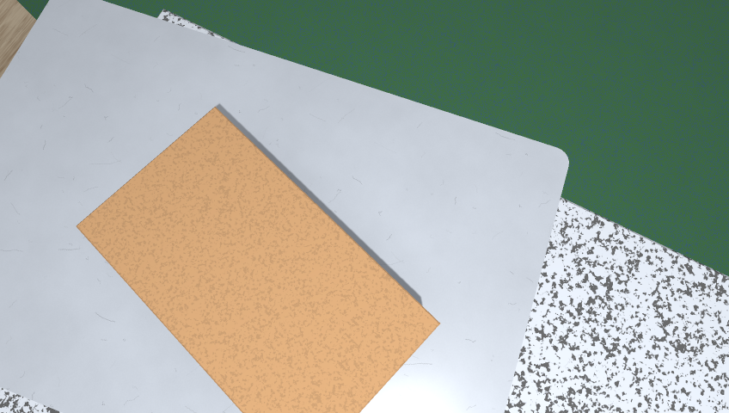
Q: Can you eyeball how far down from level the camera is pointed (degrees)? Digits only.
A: 75
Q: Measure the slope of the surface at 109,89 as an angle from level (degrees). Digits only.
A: 0
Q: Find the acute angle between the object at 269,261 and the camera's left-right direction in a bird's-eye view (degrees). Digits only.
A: 44
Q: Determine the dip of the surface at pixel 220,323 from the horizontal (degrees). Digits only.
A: 0
